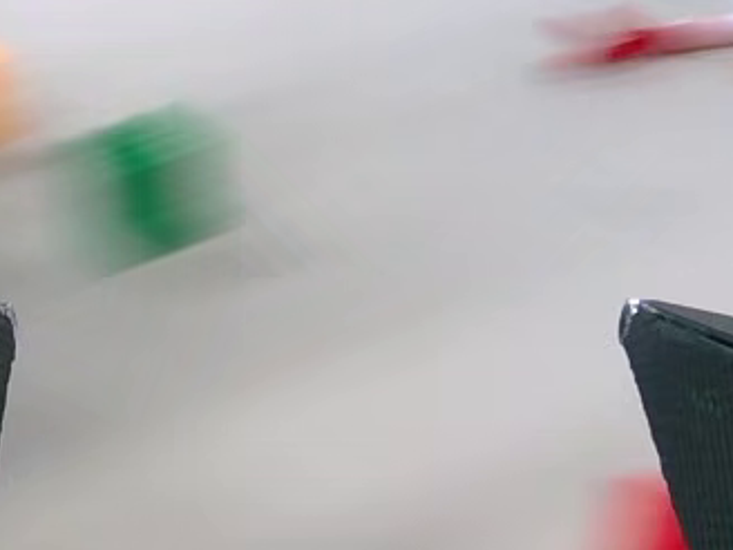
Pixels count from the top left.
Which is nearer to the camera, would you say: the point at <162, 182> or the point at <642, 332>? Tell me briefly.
The point at <642, 332> is the nearer one.
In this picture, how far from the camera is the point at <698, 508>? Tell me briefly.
9.3 cm, roughly.
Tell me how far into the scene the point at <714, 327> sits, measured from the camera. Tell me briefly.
The depth is 9.1 cm.
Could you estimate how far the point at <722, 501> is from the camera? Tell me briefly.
The point at <722, 501> sits about 8.8 cm away.
